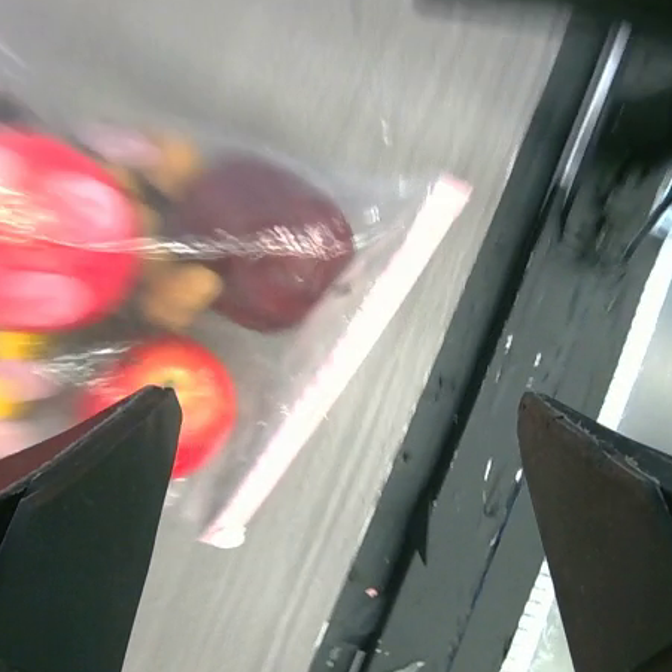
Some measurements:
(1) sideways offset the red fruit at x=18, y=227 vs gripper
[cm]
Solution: About 12 centimetres to the left.
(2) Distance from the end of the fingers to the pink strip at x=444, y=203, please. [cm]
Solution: That's about 18 centimetres.
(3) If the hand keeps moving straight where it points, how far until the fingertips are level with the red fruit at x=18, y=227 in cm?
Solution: Still 8 centimetres.
